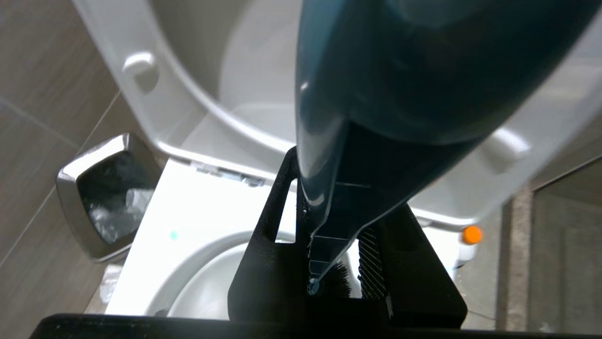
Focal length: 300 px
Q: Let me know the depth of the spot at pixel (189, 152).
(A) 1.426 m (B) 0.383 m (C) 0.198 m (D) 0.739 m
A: B
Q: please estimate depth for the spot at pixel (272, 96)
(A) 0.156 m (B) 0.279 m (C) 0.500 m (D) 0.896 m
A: B
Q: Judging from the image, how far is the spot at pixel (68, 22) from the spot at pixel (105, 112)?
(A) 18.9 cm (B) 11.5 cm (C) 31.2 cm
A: A
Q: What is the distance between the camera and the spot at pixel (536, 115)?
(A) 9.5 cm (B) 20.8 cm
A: B
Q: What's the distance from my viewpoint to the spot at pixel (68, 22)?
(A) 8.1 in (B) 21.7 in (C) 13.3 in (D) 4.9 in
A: B
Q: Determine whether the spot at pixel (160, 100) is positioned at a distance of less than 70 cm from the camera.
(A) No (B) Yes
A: B
